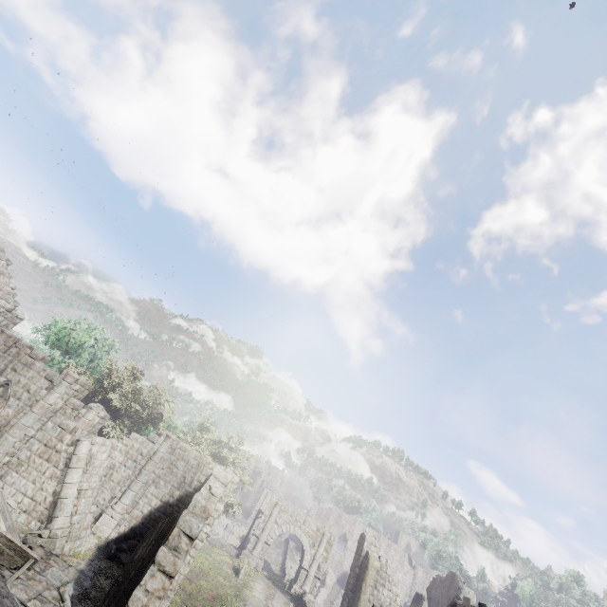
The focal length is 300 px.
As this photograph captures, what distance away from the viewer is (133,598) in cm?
800

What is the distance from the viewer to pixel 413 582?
177 ft

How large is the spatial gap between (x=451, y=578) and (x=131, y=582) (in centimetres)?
3005

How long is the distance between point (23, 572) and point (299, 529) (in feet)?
86.2

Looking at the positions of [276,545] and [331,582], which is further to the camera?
[331,582]

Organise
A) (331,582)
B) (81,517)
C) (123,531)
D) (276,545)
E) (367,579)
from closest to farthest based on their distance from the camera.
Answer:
(81,517) → (123,531) → (367,579) → (276,545) → (331,582)

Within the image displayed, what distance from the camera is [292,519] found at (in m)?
31.7

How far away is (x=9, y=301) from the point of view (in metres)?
23.0

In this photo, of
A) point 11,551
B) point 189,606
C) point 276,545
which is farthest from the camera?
point 276,545

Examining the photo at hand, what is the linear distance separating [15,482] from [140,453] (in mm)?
6541

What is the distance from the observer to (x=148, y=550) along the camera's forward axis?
1159 centimetres

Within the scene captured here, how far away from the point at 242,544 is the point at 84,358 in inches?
1043

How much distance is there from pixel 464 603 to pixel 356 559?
12950 millimetres

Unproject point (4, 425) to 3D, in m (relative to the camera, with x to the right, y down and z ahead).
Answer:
(-15.15, 6.17, 15.37)

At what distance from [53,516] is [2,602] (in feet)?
27.4

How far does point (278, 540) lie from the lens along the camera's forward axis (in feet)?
141

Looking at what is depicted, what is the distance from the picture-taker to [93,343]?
32750 mm

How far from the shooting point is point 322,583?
48.8 meters

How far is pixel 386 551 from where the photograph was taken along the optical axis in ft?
184

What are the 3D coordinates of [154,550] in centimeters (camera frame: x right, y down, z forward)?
(-573, 948, 1164)

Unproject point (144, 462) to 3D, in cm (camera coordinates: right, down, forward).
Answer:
(-1031, 1031, 1969)

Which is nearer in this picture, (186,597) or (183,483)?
(186,597)

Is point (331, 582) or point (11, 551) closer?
point (11, 551)
